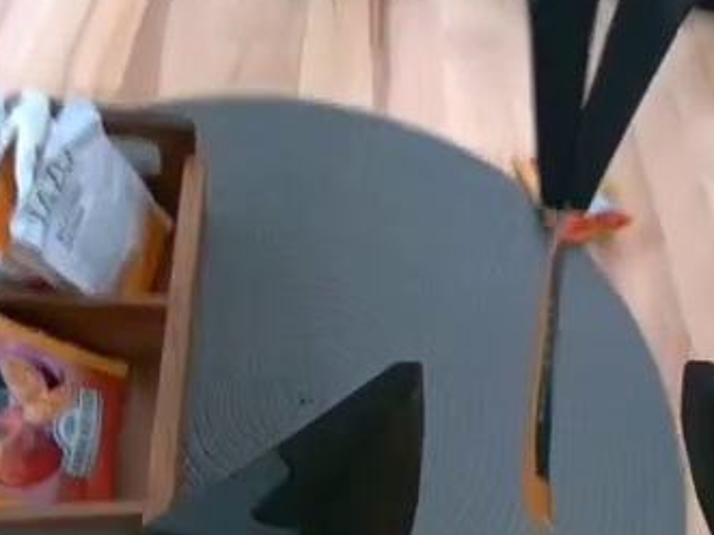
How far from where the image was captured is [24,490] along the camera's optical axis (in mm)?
248

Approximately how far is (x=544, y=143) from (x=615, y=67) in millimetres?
18

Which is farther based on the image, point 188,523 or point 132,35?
point 132,35

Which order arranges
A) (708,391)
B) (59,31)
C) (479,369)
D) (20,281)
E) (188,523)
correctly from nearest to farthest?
(188,523), (708,391), (20,281), (479,369), (59,31)

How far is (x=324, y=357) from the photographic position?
33.1 centimetres

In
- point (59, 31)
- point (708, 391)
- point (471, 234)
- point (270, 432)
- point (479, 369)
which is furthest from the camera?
point (59, 31)

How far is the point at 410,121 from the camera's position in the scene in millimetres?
432

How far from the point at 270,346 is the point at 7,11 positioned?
247 millimetres

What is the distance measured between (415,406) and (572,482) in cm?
25.0

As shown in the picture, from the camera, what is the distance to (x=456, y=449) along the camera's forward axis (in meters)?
0.314

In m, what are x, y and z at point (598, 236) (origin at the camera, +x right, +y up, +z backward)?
(0.146, 0.019, -0.405)

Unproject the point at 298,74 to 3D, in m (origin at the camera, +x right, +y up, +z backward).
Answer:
(-0.033, 0.117, -0.437)

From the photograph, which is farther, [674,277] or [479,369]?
[674,277]

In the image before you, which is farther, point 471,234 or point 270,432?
point 471,234

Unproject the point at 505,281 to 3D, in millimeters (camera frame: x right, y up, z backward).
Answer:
(81, -8, -373)

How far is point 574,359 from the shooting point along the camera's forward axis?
0.352 metres

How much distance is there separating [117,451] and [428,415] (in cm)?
12.8

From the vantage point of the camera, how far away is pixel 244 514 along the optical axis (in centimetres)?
6.5

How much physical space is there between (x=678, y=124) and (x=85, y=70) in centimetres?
38.5

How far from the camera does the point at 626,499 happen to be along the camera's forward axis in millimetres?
313

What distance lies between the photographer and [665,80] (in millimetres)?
511

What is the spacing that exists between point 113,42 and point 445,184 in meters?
0.202

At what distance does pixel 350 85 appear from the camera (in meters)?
0.441
